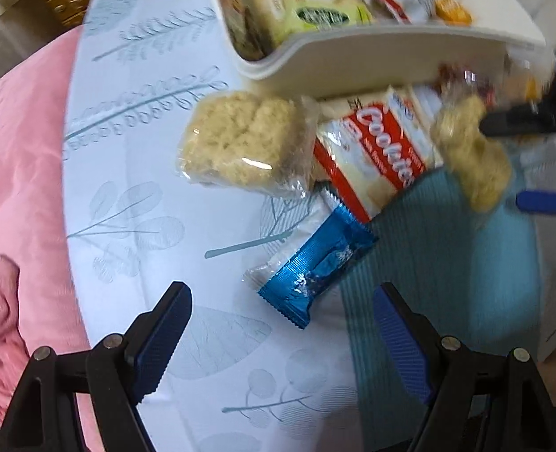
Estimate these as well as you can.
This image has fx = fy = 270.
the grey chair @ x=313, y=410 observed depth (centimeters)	Not in view
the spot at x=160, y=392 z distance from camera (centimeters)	17
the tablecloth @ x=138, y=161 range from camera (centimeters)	19
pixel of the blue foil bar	x=316, y=264
